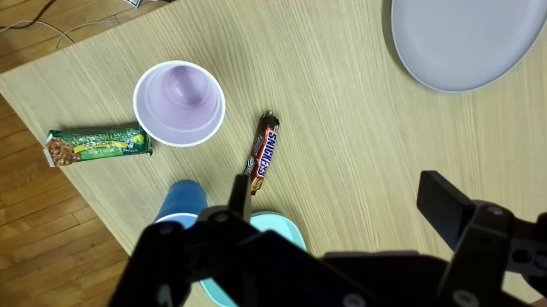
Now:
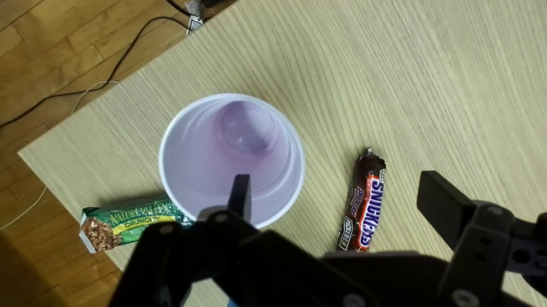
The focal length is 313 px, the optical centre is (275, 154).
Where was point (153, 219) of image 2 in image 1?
[108, 144]
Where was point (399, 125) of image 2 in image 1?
[291, 99]
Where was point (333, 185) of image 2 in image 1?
[244, 134]
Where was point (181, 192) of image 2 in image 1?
[145, 119]
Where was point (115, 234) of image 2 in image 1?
[75, 152]
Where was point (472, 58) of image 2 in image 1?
[339, 62]
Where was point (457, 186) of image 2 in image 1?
[323, 143]
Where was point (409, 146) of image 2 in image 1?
[296, 113]
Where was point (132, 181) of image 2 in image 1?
[92, 114]
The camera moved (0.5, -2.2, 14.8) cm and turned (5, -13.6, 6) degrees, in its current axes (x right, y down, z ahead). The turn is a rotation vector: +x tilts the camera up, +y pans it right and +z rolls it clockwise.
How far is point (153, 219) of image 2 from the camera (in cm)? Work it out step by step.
In image 1: (108, 144)
Lens distortion: small
With the camera's turn undone = (108, 144) rotated by (-5, 13.6, -6) degrees = (195, 183)
Shift in x = 195 - 153 = 42 px
Pixels from centre = 195 - 275 = -80 px
Depth = (focal length × move right - pixels from centre × move ahead) / shift = (313 × 0.5 - (-80) × 14.8) / 42 = (156.5 - (-1184)) / 42 = 1340.5 / 42 = 31.9 cm
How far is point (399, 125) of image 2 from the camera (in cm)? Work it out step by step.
In image 1: (291, 99)
Lens distortion: small
With the camera's turn undone = (291, 99) rotated by (-5, 13.6, -6) degrees = (362, 120)
Shift in x = 362 - 399 = -37 px
Pixels from centre = 362 - 275 = 87 px
Depth = (focal length × move right - pixels from centre × move ahead) / shift = (313 × 0.5 - 87 × 14.8) / (-37) = (156.5 - 1287.6) / (-37) = -1131.1 / (-37) = 30.6 cm
